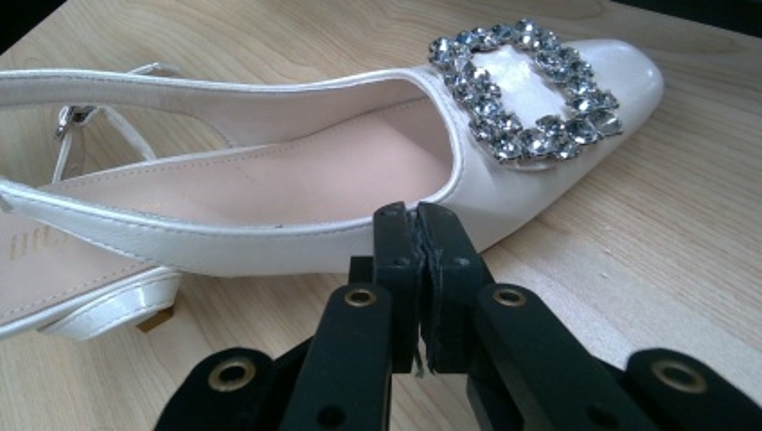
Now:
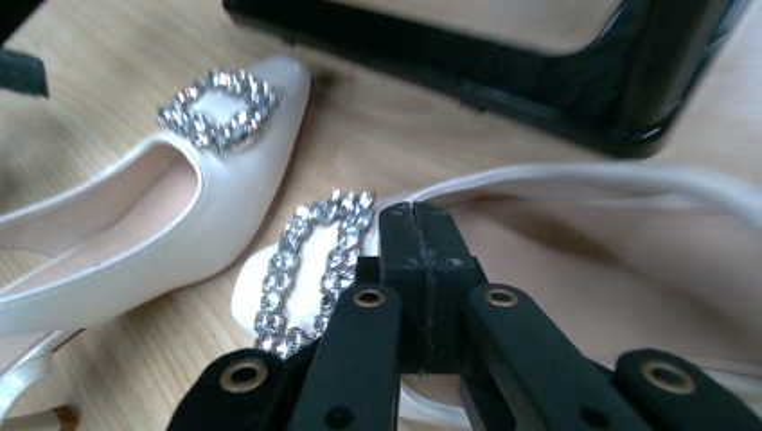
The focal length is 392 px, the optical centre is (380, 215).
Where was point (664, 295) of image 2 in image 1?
out of view
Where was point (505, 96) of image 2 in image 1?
out of view
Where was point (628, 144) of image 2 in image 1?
out of view
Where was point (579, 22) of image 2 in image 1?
out of view
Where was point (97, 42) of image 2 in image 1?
out of view
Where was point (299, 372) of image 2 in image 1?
on the gripper
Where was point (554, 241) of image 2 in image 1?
out of view
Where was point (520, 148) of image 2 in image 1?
out of view
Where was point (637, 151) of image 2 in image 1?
out of view
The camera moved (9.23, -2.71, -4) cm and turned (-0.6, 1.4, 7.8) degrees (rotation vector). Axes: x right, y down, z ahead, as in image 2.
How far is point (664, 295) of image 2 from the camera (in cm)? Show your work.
Same point in image 1: out of view, so can't triangulate
Depth by eye ≈ 12.2 cm
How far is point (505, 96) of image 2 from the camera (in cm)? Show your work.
Same point in image 1: out of view, so can't triangulate
Depth by eye ≈ 15.7 cm
